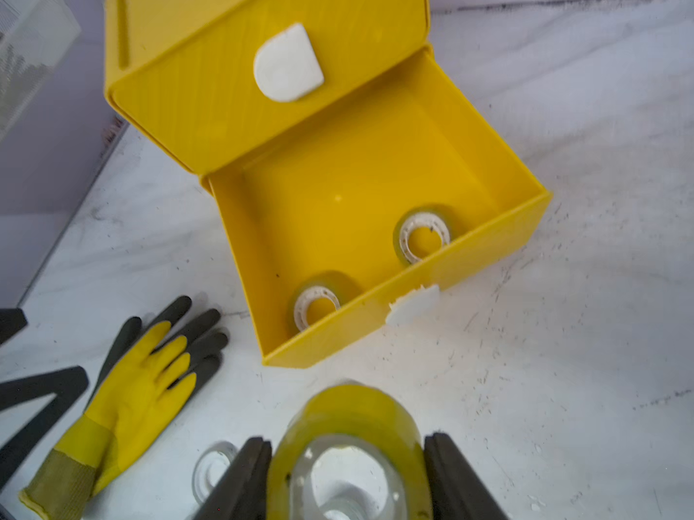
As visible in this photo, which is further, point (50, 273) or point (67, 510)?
point (50, 273)

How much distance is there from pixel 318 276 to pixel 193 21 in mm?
169

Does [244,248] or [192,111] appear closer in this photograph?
[192,111]

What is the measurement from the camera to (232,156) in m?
0.235

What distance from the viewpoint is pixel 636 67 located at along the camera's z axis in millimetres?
337

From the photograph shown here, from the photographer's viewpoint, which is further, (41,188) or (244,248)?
(41,188)

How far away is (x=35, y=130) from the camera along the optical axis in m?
0.544

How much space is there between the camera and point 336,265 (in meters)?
0.263

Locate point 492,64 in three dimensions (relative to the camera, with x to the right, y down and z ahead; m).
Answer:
(0.172, -0.215, 0.393)

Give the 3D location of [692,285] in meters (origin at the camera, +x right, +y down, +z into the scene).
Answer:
(0.267, 0.019, 0.255)

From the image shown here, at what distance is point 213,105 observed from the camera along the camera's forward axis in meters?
0.202

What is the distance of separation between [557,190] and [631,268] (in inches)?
3.43

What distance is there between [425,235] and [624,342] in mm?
174

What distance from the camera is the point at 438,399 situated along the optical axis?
27.6 centimetres

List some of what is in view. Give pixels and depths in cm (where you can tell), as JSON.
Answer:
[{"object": "yellow roll", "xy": [348, 410], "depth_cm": 8.2}, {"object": "open drawer", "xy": [466, 269]}, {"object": "table", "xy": [643, 334], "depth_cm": 25.2}]

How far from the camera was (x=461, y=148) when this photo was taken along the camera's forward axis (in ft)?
0.829

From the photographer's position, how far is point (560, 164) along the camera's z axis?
0.323 meters

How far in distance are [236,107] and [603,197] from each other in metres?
0.317
